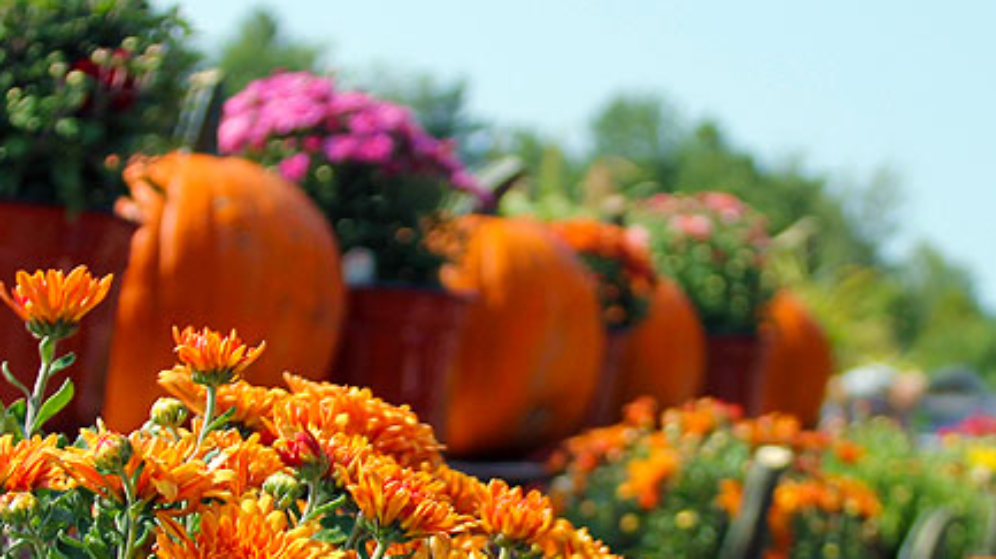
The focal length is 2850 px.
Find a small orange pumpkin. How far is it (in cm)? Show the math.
Location: (219, 274)
Edges: (104, 373), (311, 203)
Size in pixels = √((311 − 104)² + (373 − 203)²) = 268 px
Physical size ≈ 18.6 cm
Distance from the camera = focal length × physical size / size in pixels = 2850 × 18.6 / 268 = 197.8 cm
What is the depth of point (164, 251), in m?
1.953
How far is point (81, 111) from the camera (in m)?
1.782
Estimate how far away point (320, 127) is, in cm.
226.4
